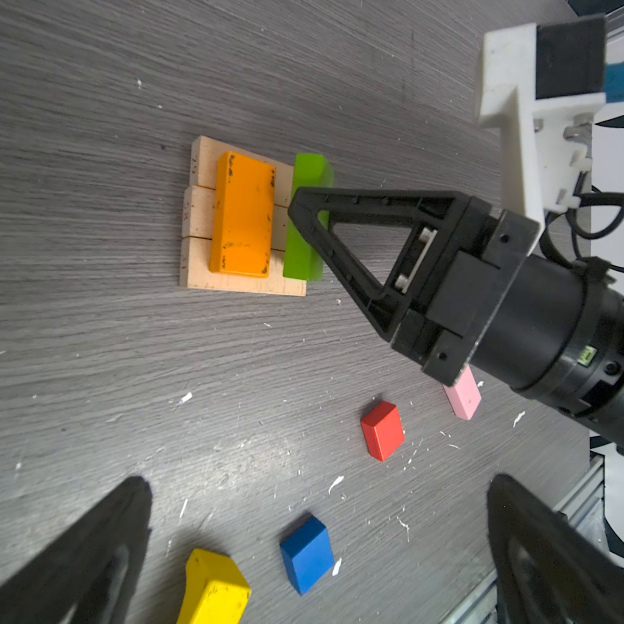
### Horizontally, is the orange block @ x=245, y=178 on the left of the gripper? Return a boolean.
True

### If you use the blue cube @ x=307, y=553 as a reference, is the plain tan wooden block @ x=206, y=148 on the left or the right in the photo?
left

### Which side of the yellow block @ x=217, y=590 are the gripper jaws on in the image, right or left?
right

### In screen terms, is the orange block @ x=245, y=178 up or down from the blue cube @ x=307, y=553?
up

